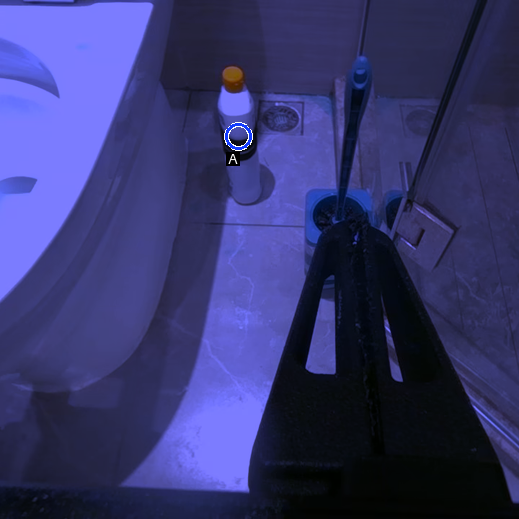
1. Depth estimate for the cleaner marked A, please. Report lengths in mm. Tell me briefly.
From the viewpoint of this photo, the cleaner marked A is 733 millimeters away.
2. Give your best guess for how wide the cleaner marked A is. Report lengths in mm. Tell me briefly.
To fit around the cleaner marked A, the fingers should spread 57 millimeters.
